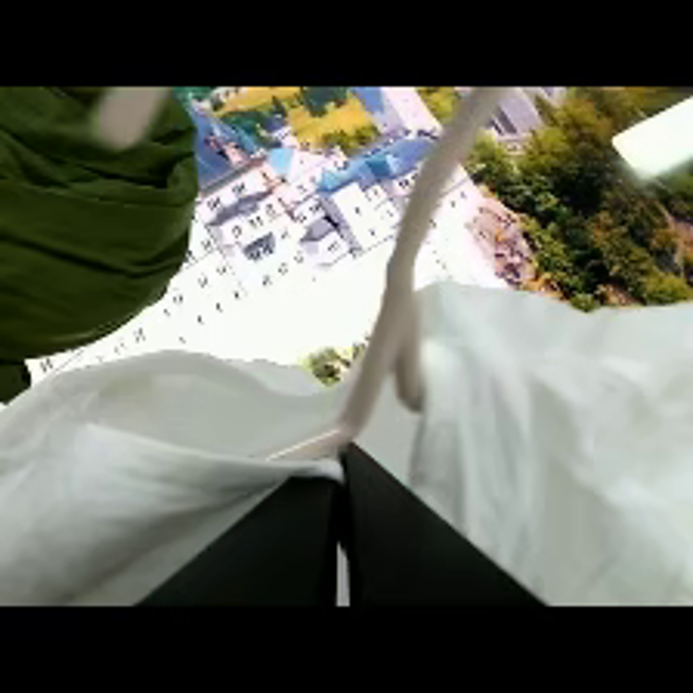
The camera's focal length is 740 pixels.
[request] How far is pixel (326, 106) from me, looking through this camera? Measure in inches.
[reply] Approximately 28.1 inches.
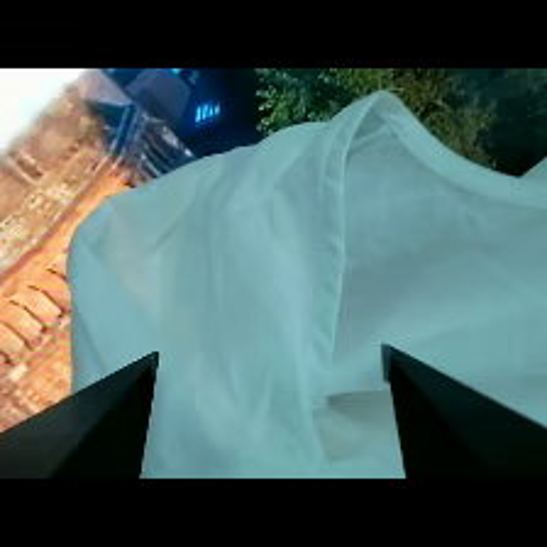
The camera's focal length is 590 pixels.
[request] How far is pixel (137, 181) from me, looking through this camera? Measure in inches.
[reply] Approximately 11.0 inches.
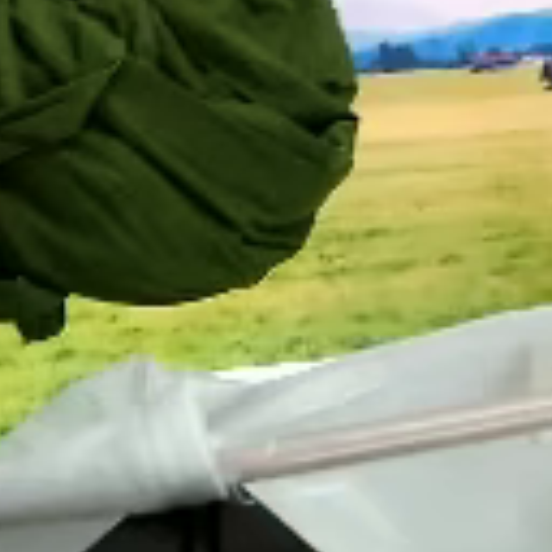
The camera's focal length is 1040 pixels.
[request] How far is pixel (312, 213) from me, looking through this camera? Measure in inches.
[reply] Approximately 26.6 inches.
